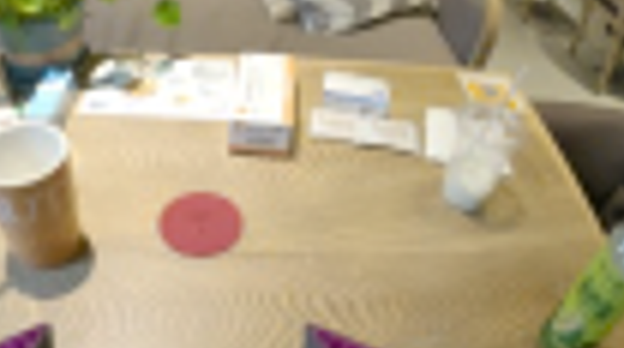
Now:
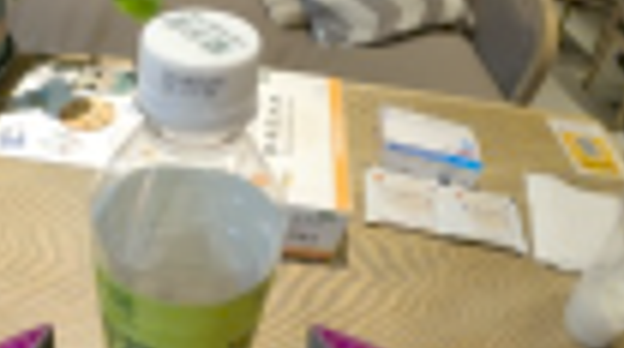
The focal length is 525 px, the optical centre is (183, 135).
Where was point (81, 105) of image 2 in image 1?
[136, 81]
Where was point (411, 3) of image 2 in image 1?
out of view
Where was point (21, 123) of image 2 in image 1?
[101, 94]
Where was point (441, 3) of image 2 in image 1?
out of view
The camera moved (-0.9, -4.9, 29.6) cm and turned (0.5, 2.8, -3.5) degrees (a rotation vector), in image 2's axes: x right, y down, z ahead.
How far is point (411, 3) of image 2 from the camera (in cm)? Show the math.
In image 1: out of view, so can't triangulate
Depth ~ 106.0 cm
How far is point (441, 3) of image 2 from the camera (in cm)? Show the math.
In image 1: out of view, so can't triangulate
Depth ~ 106.8 cm
